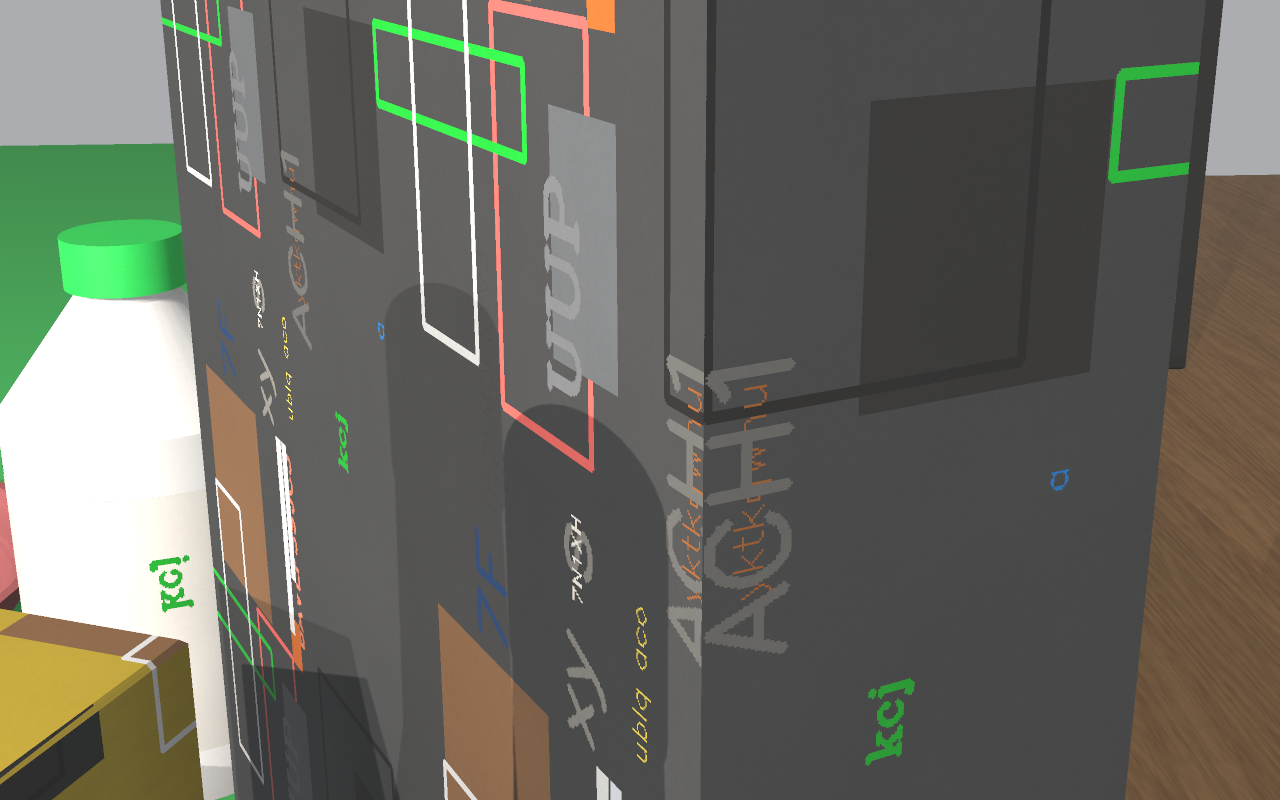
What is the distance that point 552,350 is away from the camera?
6.63 inches

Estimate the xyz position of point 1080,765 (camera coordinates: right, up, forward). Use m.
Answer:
(0.047, -0.039, 0.178)

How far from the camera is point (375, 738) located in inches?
9.76

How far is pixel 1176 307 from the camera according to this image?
9.934 ft

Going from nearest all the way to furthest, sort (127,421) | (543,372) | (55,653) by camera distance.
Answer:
(543,372), (55,653), (127,421)

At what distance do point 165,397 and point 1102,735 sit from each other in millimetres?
281

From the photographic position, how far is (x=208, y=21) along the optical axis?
27.0 cm

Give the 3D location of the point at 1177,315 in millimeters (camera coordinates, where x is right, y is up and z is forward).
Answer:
(977, 154, 3033)

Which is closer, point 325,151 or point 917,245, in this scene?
point 917,245

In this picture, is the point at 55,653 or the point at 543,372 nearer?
the point at 543,372

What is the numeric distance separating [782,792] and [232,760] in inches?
8.43

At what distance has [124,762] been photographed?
21.0 centimetres

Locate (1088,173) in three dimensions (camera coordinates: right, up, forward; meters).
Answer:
(0.042, 0.021, 0.155)

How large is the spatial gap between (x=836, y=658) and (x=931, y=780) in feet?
0.068

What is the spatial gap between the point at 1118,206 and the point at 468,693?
0.326ft

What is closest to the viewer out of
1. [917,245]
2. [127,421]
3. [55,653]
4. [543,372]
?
[917,245]

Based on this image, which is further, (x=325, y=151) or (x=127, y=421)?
(x=127, y=421)

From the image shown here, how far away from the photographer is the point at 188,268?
311 millimetres

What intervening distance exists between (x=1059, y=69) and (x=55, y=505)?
315 millimetres

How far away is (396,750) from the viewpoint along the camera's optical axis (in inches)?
9.41

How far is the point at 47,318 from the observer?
2.860 feet

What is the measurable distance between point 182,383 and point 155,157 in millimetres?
967

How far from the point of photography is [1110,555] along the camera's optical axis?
171 millimetres
